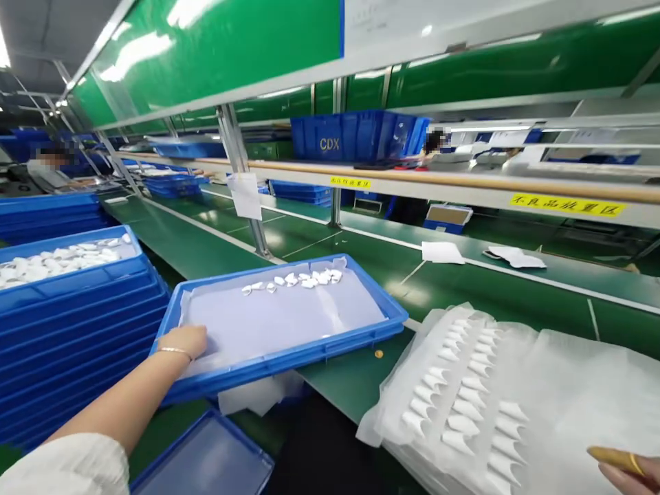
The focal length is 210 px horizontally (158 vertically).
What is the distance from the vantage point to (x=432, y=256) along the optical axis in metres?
1.02

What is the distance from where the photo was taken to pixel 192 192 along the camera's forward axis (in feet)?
7.04

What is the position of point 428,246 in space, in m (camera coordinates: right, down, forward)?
(0.497, -0.009, 1.103)

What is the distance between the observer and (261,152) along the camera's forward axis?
0.89 meters

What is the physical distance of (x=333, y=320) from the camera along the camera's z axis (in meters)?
0.56

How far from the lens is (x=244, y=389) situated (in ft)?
2.55

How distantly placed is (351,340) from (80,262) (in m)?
0.90

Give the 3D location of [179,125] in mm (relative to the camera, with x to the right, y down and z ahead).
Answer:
(-1390, -1491, 1924)

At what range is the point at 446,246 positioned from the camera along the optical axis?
1.10 m

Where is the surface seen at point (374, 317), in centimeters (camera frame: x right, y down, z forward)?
(11.6, 24.4, 57.1)

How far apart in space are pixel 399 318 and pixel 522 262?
0.82 m

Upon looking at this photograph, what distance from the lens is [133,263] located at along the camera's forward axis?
0.60 meters

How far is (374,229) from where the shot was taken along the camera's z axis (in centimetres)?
294.1

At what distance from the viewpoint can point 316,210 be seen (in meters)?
1.90

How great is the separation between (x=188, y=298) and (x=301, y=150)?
0.77 metres
